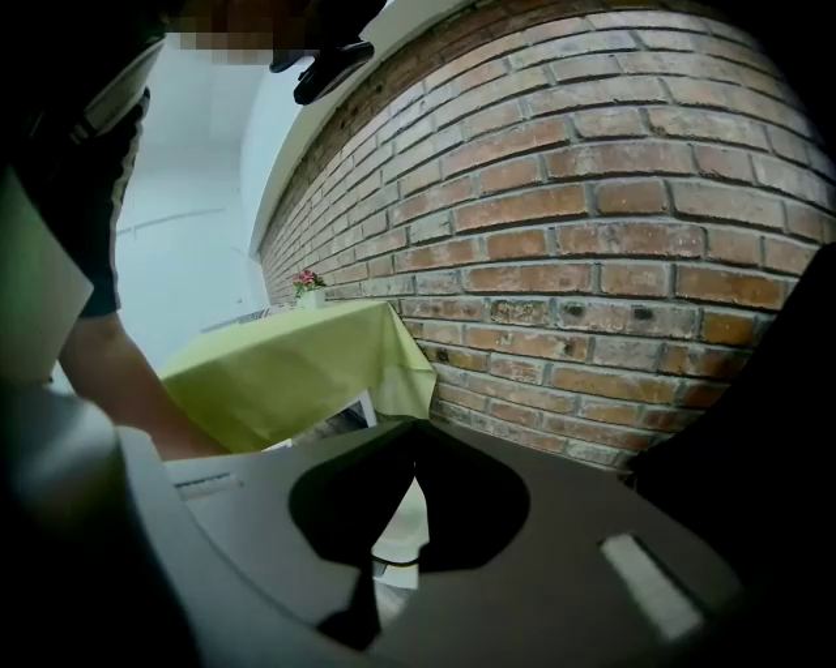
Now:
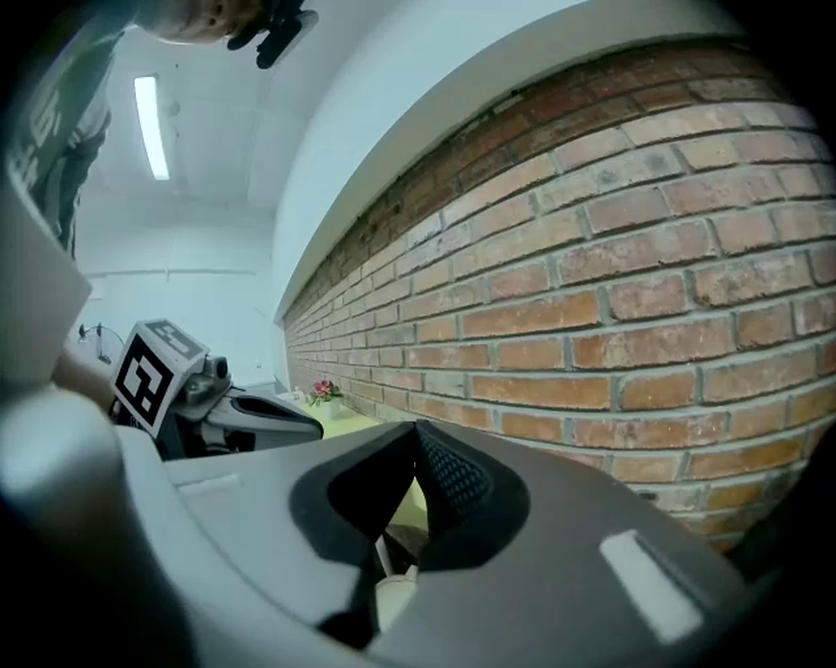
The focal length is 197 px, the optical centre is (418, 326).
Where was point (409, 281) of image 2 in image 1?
[391, 144]
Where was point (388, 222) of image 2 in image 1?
[370, 101]
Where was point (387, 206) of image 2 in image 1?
[368, 89]
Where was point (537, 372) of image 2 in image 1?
[518, 190]
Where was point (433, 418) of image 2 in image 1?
[419, 271]
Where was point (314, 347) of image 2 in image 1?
[294, 260]
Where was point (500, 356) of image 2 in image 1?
[483, 184]
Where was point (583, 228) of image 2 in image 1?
[548, 79]
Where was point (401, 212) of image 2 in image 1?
[383, 89]
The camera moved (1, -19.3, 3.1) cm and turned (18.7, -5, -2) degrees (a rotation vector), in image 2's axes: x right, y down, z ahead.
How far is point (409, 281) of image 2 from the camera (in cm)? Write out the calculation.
Match in image 1: (391, 144)
Lens distortion: too large to triangulate
Estimated depth ≈ 48.2 cm
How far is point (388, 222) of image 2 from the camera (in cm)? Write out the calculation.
Match in image 1: (370, 101)
Lens distortion: too large to triangulate
Estimated depth ≈ 53.6 cm
